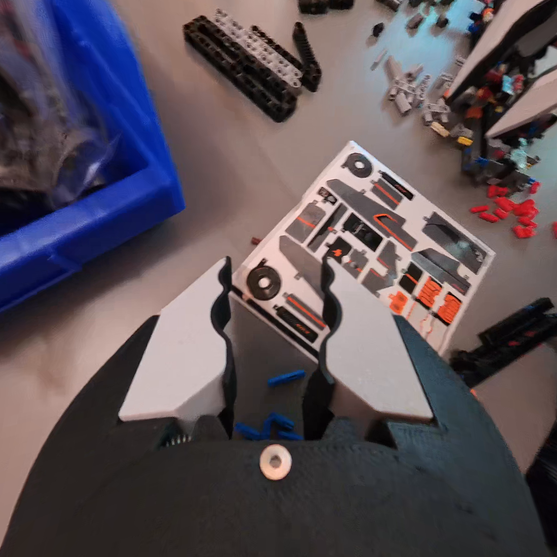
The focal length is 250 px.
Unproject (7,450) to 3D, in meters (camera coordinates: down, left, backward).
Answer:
(0.090, 0.142, -0.130)

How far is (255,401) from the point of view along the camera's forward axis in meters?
0.154

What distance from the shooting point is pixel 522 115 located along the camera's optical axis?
14.4 cm

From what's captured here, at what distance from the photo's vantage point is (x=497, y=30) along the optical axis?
14.5 centimetres

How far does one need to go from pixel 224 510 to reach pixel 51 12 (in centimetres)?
18.2

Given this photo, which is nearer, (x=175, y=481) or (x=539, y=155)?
(x=175, y=481)

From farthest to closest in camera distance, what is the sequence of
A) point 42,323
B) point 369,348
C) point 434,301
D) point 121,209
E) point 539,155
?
point 539,155, point 434,301, point 42,323, point 121,209, point 369,348

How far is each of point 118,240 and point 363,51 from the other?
267 mm

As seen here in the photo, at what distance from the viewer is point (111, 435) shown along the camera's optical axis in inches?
2.20

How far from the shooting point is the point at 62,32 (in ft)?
0.379

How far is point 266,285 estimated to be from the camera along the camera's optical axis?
172 mm

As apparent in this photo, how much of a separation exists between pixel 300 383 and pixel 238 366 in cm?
4.1

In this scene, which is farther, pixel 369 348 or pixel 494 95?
pixel 494 95

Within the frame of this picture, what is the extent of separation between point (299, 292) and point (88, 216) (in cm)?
12.3

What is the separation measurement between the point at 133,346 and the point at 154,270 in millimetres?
96

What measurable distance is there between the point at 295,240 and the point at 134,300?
0.113m

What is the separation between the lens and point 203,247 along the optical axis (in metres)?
0.172

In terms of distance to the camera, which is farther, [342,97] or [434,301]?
[342,97]

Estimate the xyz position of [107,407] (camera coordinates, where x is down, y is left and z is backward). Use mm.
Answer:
(32, 42, -61)

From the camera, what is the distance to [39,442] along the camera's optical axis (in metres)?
0.133

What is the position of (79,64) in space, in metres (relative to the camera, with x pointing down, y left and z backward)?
(-0.100, 0.094, -0.122)

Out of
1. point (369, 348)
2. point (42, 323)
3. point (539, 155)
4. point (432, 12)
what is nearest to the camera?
point (369, 348)

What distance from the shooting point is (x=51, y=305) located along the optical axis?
5.86 inches
